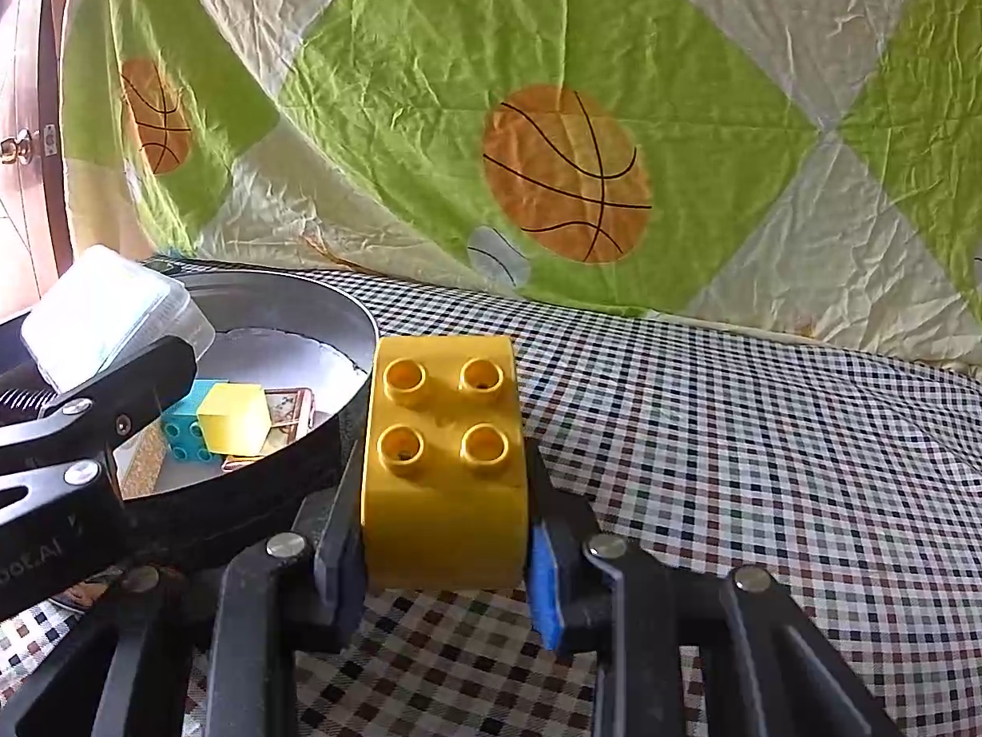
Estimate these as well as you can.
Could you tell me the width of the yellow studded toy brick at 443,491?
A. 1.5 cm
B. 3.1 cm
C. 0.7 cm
B
